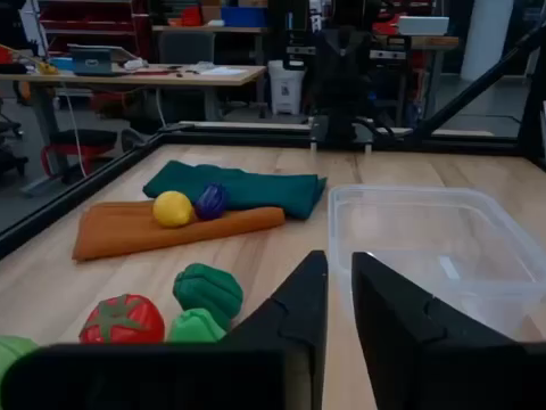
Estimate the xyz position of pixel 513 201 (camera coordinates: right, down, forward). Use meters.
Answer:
(0.354, -0.006, 0.510)

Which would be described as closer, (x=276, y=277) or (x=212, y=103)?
(x=276, y=277)

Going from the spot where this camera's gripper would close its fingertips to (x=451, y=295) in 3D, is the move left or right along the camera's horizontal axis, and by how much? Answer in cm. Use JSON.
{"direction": "right", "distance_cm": 10.5}

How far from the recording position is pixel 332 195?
381 mm

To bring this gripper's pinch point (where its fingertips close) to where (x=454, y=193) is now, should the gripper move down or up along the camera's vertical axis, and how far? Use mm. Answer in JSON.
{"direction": "up", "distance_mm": 33}

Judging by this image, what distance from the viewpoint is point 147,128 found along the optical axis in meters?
2.812

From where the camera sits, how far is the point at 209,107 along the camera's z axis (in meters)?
2.447

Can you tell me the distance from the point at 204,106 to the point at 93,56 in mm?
721

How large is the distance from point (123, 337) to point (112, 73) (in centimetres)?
233.8

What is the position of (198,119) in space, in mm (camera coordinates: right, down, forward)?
(-527, -615, 2698)

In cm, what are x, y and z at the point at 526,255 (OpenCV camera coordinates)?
(20.6, 4.1, 28.1)

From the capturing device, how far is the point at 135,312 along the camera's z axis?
26.9 centimetres

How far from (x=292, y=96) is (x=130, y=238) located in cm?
452.5

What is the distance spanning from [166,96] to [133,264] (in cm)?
248.1

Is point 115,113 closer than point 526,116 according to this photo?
No

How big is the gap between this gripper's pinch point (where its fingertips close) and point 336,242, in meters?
0.199

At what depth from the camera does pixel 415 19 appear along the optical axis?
2.156 m

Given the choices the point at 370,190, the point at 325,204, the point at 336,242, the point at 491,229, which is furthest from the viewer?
the point at 325,204

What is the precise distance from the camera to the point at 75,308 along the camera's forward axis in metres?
0.343

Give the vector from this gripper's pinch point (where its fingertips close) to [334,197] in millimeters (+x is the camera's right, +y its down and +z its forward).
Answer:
(45, -28, 270)

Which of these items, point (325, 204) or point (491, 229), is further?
point (325, 204)

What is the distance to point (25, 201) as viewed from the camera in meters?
2.615

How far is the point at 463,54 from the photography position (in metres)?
4.791

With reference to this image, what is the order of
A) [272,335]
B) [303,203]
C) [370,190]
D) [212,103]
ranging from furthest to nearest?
[212,103] > [303,203] > [370,190] > [272,335]

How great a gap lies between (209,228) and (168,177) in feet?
0.481

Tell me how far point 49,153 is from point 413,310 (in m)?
3.288

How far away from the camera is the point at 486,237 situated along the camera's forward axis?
346 mm
